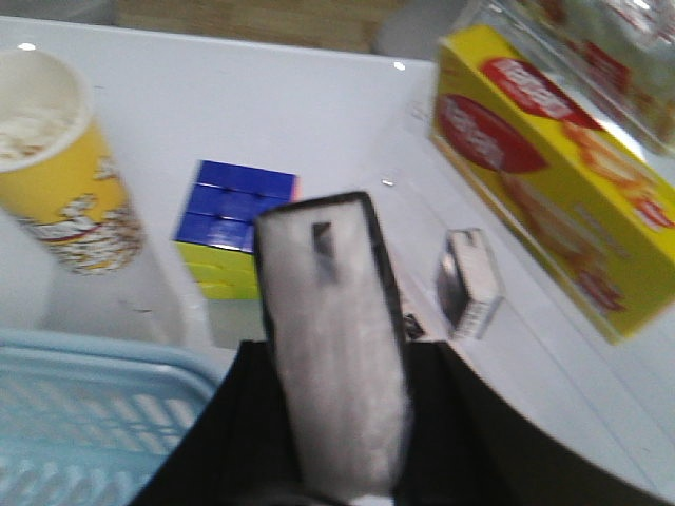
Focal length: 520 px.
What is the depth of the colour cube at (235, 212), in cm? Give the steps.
Real span ≈ 12.7 cm
Opposite edges: (206, 297), (251, 167)
Span in the image = √((251 − 206)² + (297 − 167)²) = 138 px
Distance from the camera = focal length × real span / span in the image = 520 × 12.7 / 138 = 47.9 cm
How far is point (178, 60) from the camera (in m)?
0.659
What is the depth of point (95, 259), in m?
0.472
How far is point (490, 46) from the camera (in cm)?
32.6
